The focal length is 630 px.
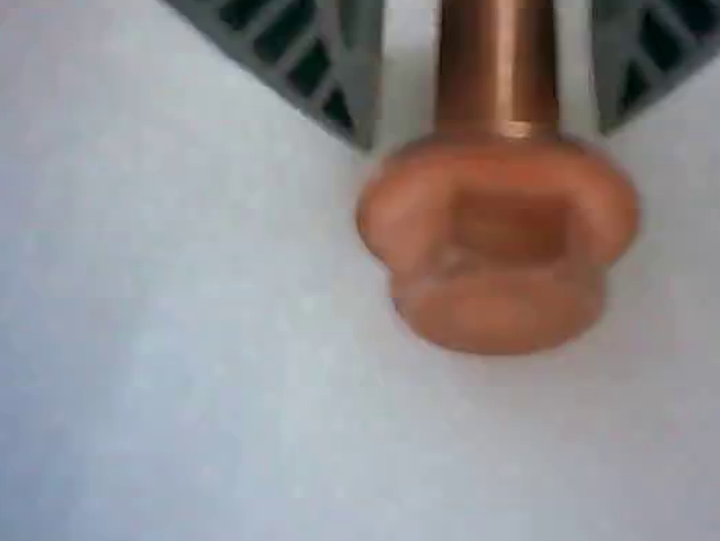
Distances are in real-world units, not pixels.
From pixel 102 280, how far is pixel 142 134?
1.47 inches

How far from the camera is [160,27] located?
0.416 feet

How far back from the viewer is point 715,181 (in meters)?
0.134

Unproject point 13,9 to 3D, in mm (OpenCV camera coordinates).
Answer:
(-70, -53, 127)

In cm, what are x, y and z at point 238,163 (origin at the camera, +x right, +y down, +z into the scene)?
(-2.7, -2.3, 13.7)

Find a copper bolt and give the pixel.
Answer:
(495, 248)

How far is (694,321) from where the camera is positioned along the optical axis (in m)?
0.147

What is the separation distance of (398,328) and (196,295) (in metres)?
0.049

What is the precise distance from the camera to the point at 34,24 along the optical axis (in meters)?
0.128

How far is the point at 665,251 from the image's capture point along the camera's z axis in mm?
140

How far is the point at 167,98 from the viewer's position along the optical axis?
0.434 feet

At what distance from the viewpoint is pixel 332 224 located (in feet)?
0.465

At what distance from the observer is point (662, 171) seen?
0.133m

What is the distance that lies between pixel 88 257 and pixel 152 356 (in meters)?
0.029
